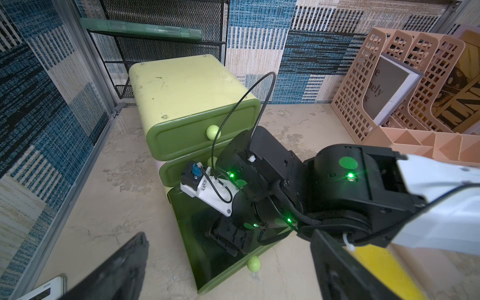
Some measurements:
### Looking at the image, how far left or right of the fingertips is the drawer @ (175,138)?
left 0.09 m

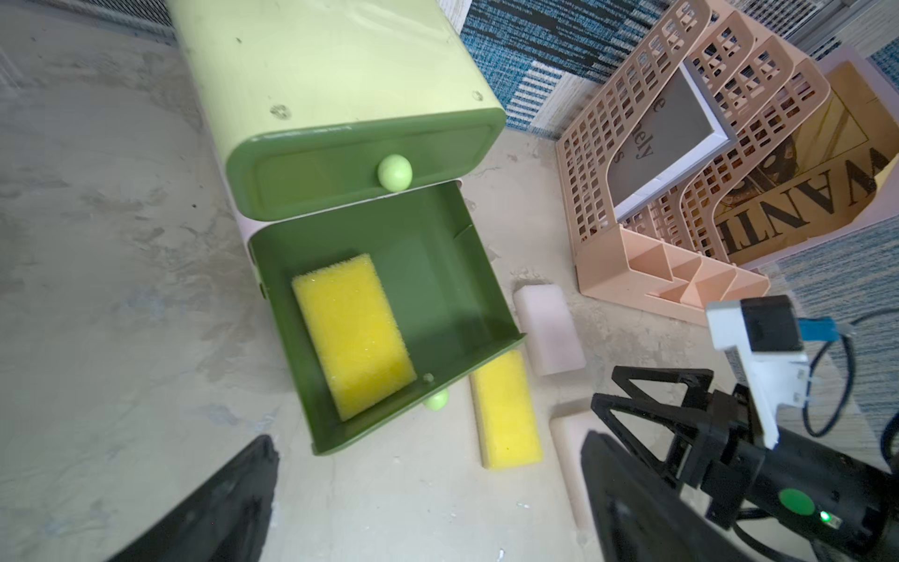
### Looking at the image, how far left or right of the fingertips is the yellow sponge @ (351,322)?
left 0.07 m

